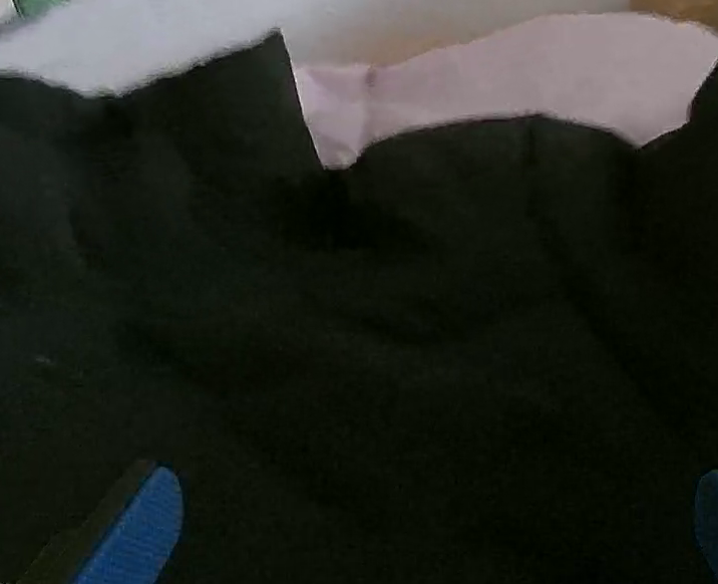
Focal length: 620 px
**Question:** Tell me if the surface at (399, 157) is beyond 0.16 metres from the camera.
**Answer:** Yes

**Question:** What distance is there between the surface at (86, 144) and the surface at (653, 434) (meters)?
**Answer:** 0.300

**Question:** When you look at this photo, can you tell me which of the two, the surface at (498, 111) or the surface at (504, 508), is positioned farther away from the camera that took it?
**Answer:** surface at (498, 111)

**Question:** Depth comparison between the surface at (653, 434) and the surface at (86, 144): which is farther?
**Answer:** surface at (86, 144)

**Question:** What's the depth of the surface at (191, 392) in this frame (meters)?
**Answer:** 0.222

